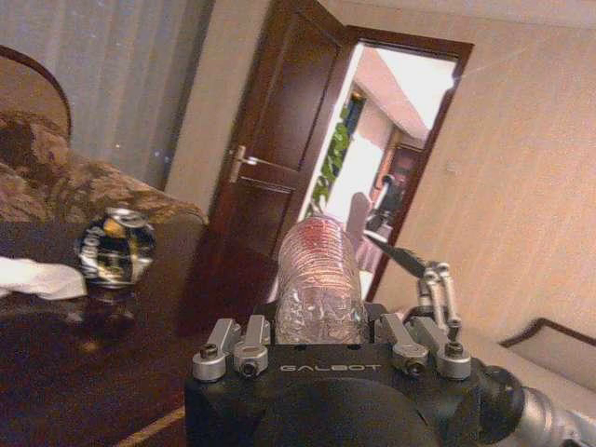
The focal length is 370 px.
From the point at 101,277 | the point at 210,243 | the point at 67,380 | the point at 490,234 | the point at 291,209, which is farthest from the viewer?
the point at 291,209

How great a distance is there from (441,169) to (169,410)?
8.002ft

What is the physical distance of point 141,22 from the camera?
2.558m

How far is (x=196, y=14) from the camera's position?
2894 mm

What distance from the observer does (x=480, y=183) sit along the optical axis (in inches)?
92.53

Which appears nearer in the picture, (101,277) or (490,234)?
(101,277)

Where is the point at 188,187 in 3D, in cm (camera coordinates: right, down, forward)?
(-76.5, -28.3, 253.4)

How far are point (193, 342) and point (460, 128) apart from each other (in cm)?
242.6

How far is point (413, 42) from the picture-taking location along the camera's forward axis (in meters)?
2.541

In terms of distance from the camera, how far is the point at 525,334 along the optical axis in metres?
2.180

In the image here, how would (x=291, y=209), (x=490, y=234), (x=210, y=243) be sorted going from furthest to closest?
(x=291, y=209)
(x=490, y=234)
(x=210, y=243)

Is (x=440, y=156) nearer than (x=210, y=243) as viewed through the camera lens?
No

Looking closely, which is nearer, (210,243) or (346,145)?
(210,243)

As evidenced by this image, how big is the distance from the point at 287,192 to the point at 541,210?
65.67 inches

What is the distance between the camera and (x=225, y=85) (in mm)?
2375

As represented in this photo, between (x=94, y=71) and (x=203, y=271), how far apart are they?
2373 mm

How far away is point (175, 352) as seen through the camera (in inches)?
16.44

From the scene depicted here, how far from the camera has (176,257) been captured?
69.5 cm

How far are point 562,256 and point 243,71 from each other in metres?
2.225

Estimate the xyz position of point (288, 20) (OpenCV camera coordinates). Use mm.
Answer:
(-69, -1286, 2248)

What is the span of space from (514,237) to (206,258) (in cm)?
214.0

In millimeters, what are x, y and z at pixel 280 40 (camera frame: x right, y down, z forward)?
(-115, -1165, 2261)

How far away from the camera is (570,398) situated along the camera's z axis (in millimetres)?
1838
